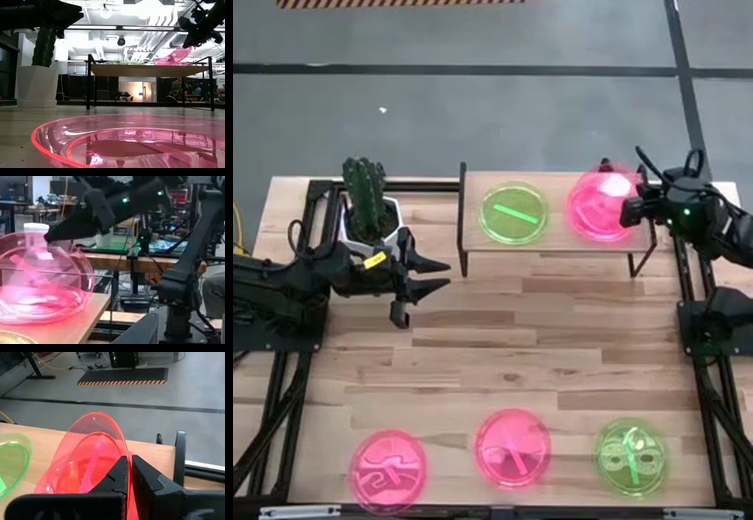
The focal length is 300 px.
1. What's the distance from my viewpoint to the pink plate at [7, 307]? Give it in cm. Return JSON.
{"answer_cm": 44.9}
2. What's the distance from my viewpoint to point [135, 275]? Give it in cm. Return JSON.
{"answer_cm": 167.7}
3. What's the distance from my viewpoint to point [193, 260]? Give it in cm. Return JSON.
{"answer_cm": 65.3}
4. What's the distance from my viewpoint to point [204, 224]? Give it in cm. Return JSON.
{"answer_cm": 68.9}
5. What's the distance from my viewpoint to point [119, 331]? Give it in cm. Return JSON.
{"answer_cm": 70.0}
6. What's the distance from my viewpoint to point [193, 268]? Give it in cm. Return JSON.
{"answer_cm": 64.9}
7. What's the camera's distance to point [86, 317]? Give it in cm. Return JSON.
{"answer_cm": 44.1}
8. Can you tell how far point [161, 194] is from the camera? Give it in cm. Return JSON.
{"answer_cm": 50.3}
